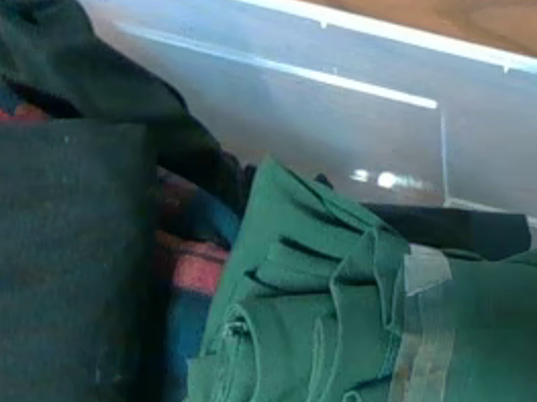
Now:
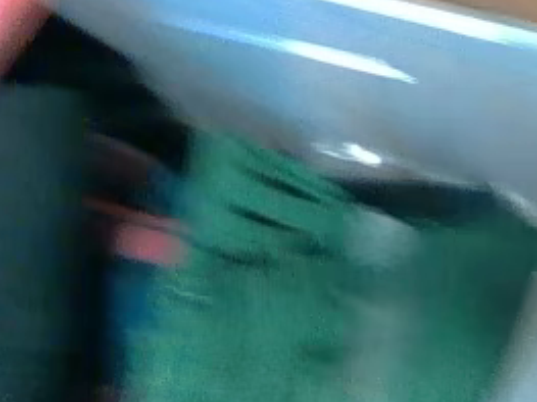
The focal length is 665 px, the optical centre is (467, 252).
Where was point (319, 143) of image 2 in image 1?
[354, 171]
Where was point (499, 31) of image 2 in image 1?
[535, 66]
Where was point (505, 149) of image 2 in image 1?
[534, 179]
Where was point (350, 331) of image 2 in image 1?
[393, 360]
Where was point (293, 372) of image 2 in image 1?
[338, 401]
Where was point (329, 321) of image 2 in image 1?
[375, 352]
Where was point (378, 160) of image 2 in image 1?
[411, 187]
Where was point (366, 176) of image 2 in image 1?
[400, 204]
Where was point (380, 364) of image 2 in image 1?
[423, 394]
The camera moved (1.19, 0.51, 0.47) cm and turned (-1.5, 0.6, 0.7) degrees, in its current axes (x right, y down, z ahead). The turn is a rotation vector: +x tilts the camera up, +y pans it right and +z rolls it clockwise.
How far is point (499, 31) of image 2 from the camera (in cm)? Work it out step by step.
Same point in image 1: (535, 66)
Lens distortion: small
With the camera's turn undone = (535, 66) rotated by (1.5, -0.6, -0.7) degrees = (526, 47)
Parallax in x = 526 - 499 = 27 px
Pixels from centre = 526 - 467 = 59 px
Depth = (focal length * move right - pixels from centre * move ahead) / parallax = (665 * 1.19 - 59 * 0.47) / 27 = (791.35 - 27.73) / 27 = 763.62 / 27 = 28.3 cm
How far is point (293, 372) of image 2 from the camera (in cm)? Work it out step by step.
Same point in image 1: (338, 401)
Lens distortion: small
With the camera's turn undone = (338, 401) rotated by (1.5, -0.6, -0.7) degrees = (333, 385)
Parallax in x = 333 - 293 = 40 px
Pixels from centre = 333 - 467 = -134 px
Depth = (focal length * move right - pixels from centre * move ahead) / parallax = (665 * 1.19 - (-134) * 0.47) / 40 = (791.35 - (-62.98)) / 40 = 854.33 / 40 = 21.4 cm
